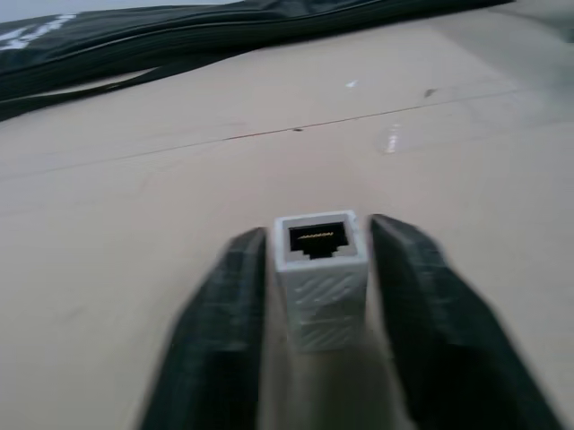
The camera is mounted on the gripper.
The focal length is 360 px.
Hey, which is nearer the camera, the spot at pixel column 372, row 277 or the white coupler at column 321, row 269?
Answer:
white coupler at column 321, row 269
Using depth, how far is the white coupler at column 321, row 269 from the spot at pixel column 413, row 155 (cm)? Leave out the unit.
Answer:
10.1
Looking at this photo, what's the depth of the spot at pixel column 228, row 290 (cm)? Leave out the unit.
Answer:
7.7
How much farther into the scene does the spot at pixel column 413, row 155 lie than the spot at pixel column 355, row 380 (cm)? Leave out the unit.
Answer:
7.7
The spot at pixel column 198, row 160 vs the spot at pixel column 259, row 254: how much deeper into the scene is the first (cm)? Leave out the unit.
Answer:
9.0
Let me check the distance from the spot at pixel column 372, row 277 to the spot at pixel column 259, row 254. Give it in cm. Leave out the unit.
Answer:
4.9
